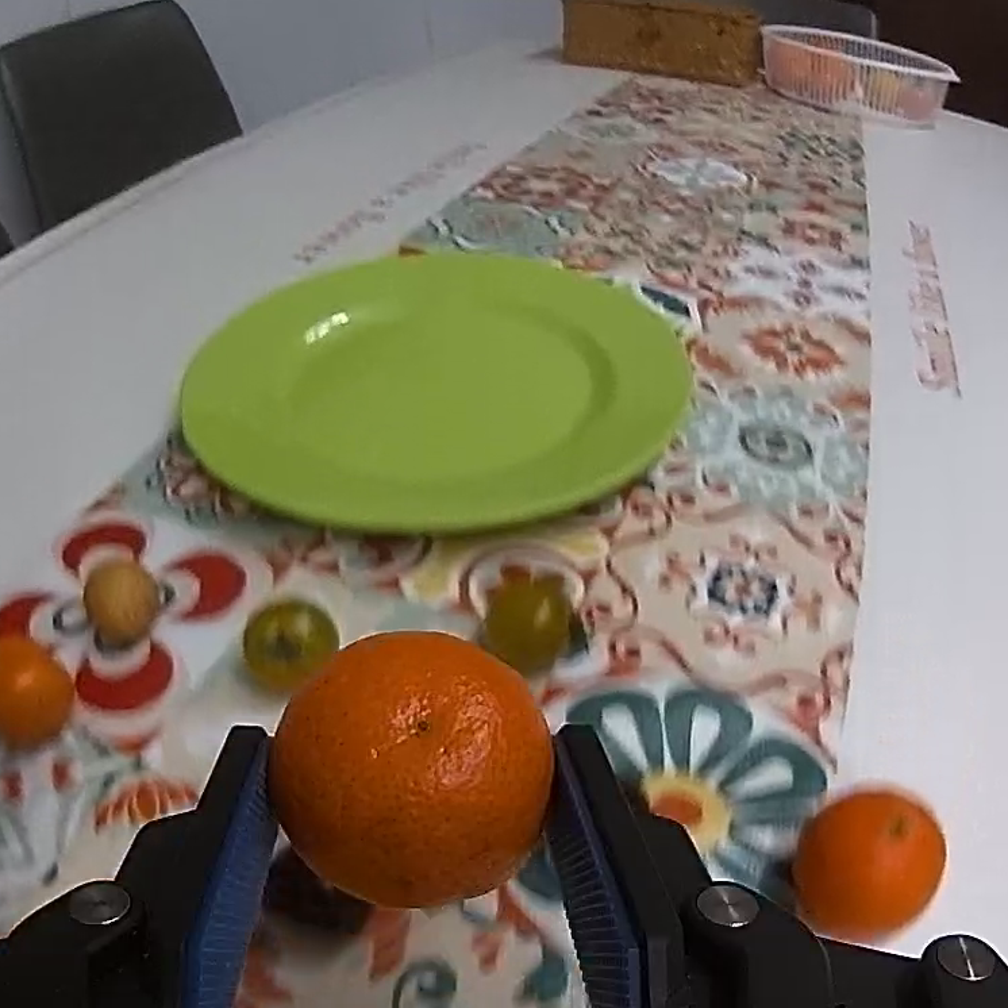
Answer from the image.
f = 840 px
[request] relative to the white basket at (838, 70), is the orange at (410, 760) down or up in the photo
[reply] Down
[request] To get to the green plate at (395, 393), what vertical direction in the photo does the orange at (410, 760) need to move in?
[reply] Up
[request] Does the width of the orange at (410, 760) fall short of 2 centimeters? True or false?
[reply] False
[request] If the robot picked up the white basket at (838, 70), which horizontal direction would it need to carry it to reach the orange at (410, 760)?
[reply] Left
